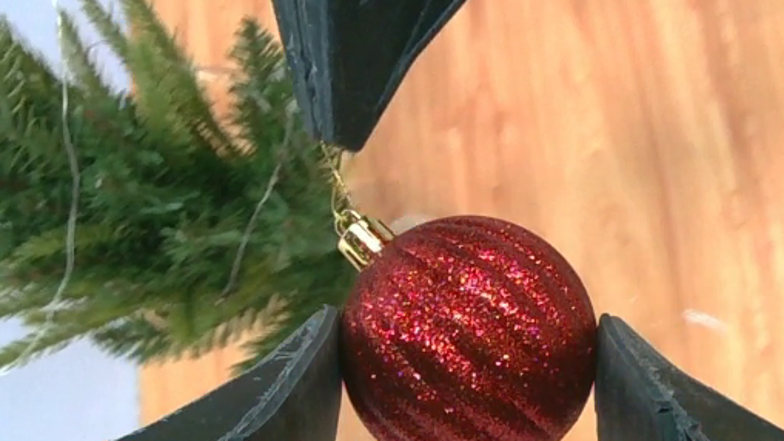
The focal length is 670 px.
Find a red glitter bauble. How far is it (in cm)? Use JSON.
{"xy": [467, 315], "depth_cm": 12.8}
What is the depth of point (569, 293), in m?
0.137
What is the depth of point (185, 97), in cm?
28.9
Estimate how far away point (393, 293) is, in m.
0.133
